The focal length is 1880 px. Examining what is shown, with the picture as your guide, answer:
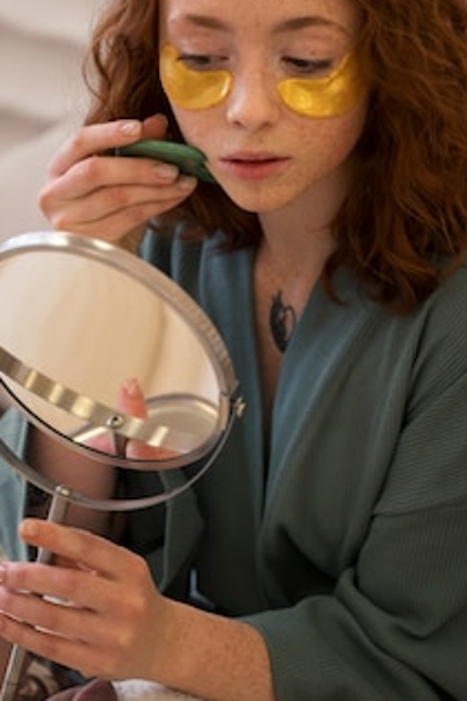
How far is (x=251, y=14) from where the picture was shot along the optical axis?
3.67 feet

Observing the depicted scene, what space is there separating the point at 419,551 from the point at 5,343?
308 millimetres

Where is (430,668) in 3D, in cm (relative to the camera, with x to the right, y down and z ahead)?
(12, 20, 120)

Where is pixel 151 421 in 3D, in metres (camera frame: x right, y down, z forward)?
(-0.04, 0.04, 1.03)

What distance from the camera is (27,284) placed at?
102cm

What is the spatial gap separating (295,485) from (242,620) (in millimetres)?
99

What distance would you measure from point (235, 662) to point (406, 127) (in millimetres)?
350

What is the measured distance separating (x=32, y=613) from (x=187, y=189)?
11.1 inches

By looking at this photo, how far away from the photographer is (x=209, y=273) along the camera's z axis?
1362 mm

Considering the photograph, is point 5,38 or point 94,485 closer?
point 94,485

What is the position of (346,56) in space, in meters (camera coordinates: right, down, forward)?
(0.07, -0.18, 1.14)

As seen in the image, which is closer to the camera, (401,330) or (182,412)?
(182,412)

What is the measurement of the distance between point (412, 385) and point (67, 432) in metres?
0.25

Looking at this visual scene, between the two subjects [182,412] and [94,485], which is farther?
[94,485]

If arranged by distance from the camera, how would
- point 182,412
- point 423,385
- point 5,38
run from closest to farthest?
point 182,412
point 423,385
point 5,38

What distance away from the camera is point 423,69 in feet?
3.79

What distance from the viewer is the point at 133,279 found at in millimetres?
968

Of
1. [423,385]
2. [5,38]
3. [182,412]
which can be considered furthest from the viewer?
[5,38]

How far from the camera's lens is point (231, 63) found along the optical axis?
1.14 metres

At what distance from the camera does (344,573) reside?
48.8 inches

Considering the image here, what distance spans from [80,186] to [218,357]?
0.23 m

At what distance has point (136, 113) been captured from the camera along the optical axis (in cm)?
127

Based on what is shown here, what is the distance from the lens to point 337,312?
126 centimetres
